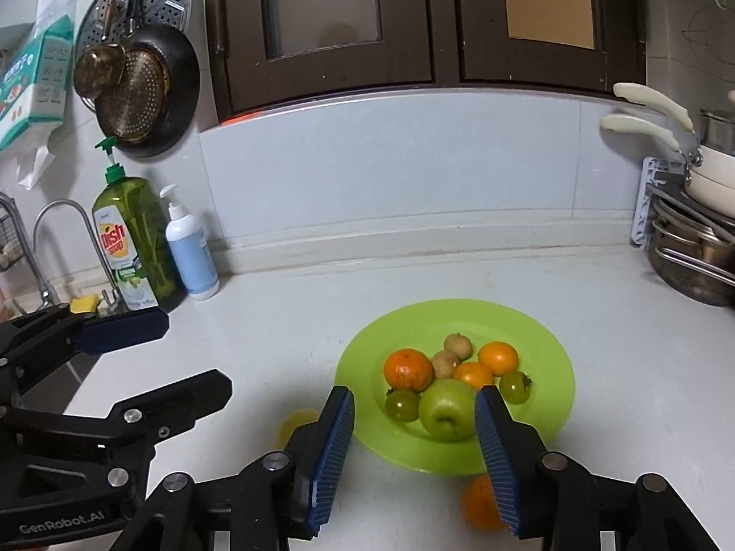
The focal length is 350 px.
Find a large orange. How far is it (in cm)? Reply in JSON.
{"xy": [477, 375], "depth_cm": 29.3}
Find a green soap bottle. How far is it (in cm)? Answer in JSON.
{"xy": [129, 218], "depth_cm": 36.8}
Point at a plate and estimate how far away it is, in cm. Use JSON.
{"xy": [420, 326], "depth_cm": 38.0}
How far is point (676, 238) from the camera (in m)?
0.367
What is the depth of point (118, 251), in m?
0.382
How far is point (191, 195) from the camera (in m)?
0.478
